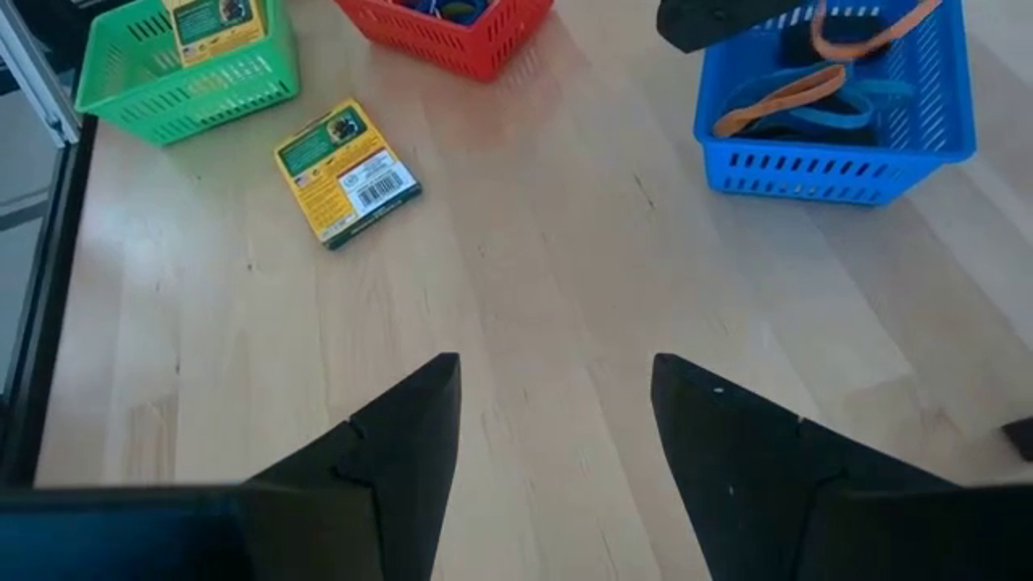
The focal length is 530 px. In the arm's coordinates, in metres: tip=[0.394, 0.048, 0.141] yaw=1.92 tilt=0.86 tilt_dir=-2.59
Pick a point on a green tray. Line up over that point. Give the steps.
Green tray: pixel (163, 99)
Spot straight below the gripper: (611, 477)
Error right in the image ~ -0.293 m
Error up in the image ~ 0.256 m
Image right, in the arm's axes = (cos(yaw), sin(yaw)) = (cos(1.92), sin(1.92)) = (-0.342, 0.940)
Image up, in the arm's axes = (-sin(yaw), cos(yaw)) = (-0.940, -0.342)
Move = error right * image right + error up * image up = -0.293 * (-0.342, 0.940) + 0.256 * (-0.940, -0.342) = (-0.140, -0.363) m
New position = tip + move = (0.394, 0.048) + (-0.140, -0.363) = (0.254, -0.315) m
Distance to move = sqrt((-0.140)**2 + (-0.363)**2) = 0.389 m
Lined up to begin with (within 0.02 m)? 0.389 >= 0.02, so no
